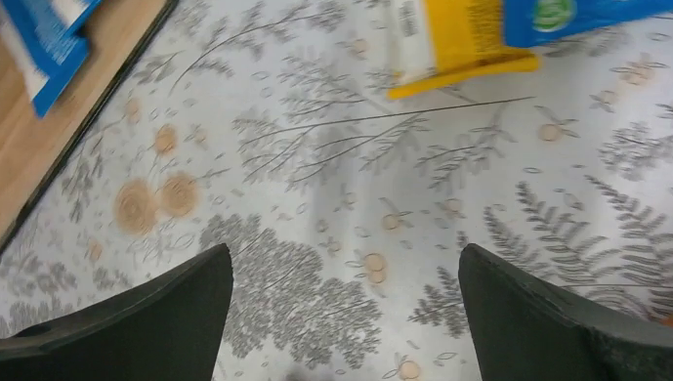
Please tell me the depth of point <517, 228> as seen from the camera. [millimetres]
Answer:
~200 millimetres
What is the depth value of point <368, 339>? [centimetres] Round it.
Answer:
~23 centimetres
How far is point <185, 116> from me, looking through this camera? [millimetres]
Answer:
~280 millimetres
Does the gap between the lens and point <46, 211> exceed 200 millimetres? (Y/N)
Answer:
Y
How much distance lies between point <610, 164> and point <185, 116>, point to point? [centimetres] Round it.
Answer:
~24 centimetres
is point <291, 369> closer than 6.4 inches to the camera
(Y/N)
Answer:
N
